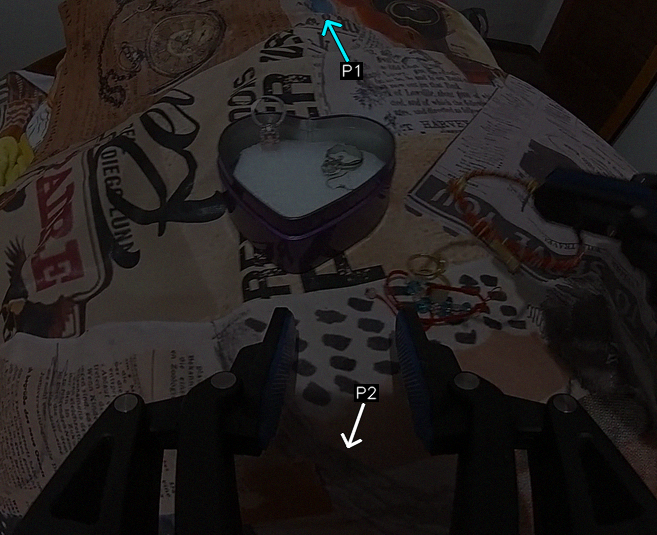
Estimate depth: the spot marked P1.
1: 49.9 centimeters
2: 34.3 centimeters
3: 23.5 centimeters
2
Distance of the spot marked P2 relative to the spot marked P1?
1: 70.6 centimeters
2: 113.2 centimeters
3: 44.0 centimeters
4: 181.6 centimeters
3
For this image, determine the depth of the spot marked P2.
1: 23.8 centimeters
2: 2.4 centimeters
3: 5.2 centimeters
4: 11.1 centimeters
4
